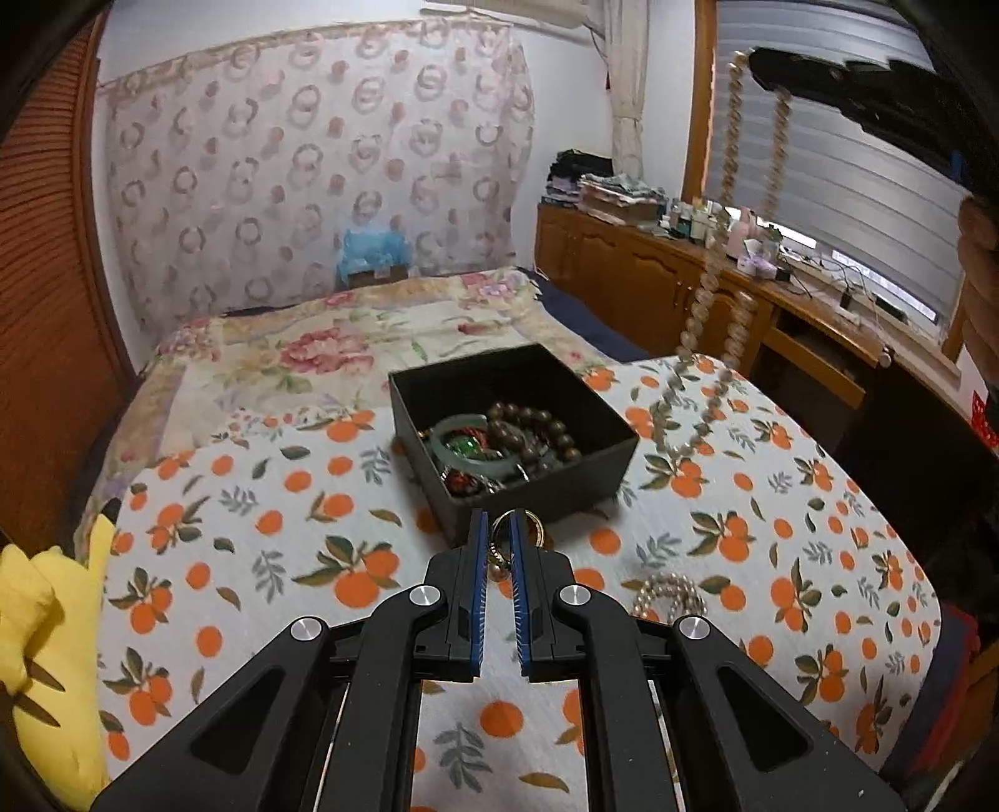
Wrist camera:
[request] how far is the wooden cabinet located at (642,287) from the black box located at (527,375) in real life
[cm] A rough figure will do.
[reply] 147 centimeters.
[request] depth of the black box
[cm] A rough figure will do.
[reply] 32 centimeters.
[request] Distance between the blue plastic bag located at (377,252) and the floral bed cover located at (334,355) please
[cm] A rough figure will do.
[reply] 107 centimeters.
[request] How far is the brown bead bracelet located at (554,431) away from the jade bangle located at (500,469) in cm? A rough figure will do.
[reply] 6 centimeters.
